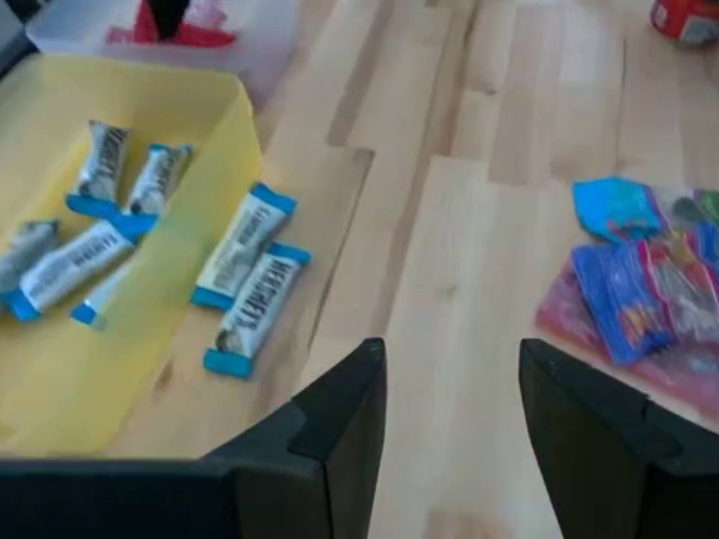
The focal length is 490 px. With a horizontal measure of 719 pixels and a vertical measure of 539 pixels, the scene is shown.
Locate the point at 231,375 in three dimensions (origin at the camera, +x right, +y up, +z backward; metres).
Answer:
(-0.076, -0.063, -0.299)

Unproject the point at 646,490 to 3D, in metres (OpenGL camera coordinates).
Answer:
(0.035, -0.027, -0.055)

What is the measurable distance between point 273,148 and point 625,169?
0.264 meters

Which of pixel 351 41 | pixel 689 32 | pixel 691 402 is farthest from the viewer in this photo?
pixel 351 41

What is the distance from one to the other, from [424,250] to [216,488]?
290 mm

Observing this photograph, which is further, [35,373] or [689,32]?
[689,32]

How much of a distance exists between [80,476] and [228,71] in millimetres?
370

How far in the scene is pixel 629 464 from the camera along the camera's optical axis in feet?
0.192

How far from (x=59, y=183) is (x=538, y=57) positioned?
0.404 metres

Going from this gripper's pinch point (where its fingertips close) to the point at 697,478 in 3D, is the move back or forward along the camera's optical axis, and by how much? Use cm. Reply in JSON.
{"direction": "back", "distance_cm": 6.1}

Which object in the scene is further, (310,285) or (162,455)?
(310,285)

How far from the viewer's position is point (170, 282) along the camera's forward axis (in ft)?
1.008

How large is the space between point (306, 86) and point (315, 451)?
40.6 cm

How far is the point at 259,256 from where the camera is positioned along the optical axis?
33.5 cm

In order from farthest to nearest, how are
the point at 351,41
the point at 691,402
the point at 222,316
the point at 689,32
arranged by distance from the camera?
the point at 351,41 → the point at 689,32 → the point at 222,316 → the point at 691,402

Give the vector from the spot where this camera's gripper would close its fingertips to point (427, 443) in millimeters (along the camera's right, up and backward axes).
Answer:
(15, -74, -151)

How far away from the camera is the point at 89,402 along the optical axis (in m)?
0.266

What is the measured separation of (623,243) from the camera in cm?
27.8

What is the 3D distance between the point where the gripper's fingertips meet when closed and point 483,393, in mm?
173

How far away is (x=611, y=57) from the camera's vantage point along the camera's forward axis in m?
0.382

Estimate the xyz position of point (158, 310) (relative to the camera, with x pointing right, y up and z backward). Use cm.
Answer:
(-11.9, -2.5, -30.3)

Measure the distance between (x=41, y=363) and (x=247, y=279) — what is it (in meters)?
0.139

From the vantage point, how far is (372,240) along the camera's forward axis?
1.087ft

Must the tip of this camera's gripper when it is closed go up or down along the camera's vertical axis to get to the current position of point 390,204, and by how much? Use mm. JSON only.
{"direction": "up", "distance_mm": 66}

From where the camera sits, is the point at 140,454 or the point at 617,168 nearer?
the point at 140,454

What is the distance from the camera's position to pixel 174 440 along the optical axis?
0.285 meters

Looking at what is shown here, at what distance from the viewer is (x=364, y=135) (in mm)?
382
